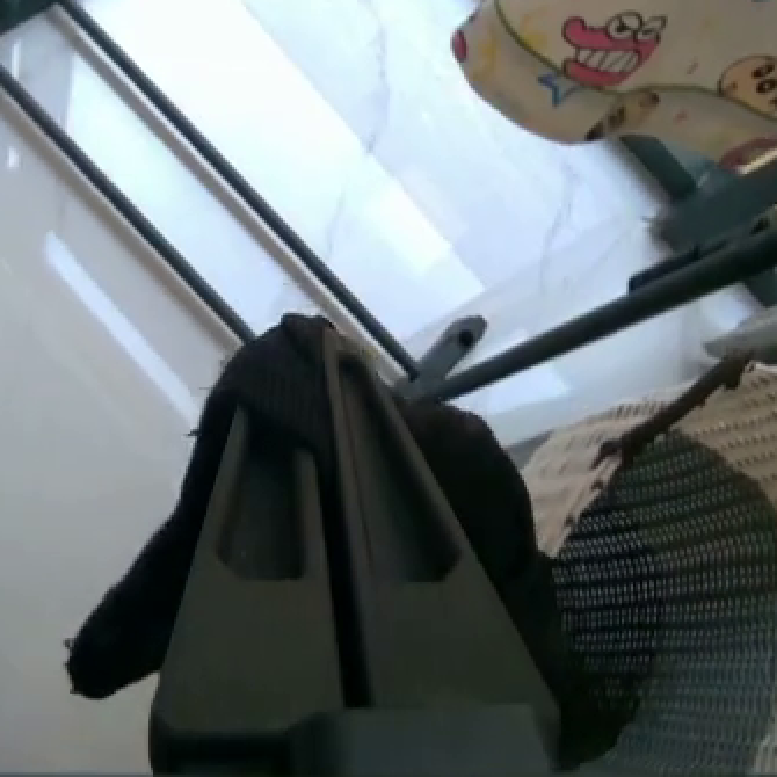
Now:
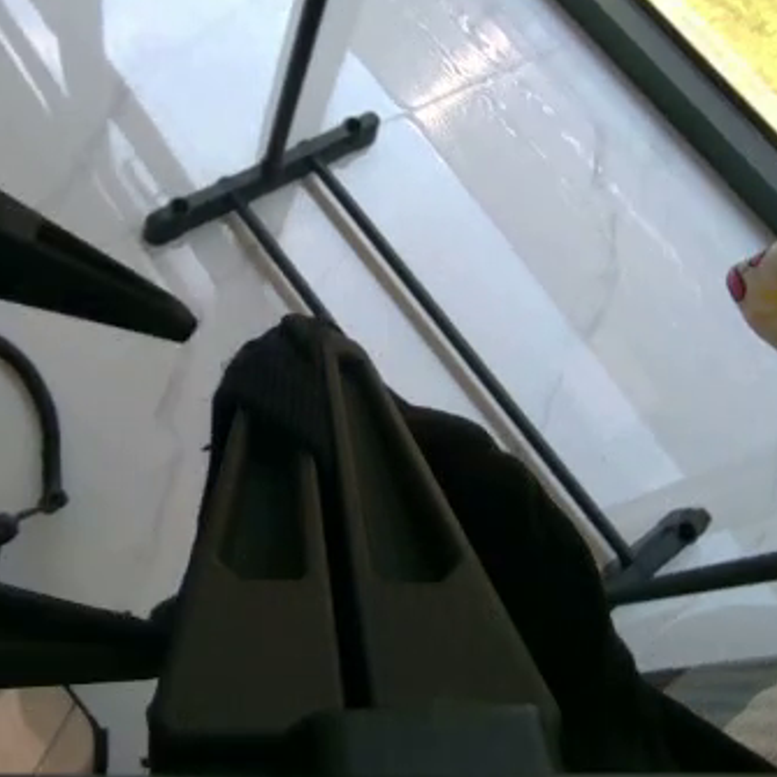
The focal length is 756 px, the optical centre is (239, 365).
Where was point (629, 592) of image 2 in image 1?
[417, 404]
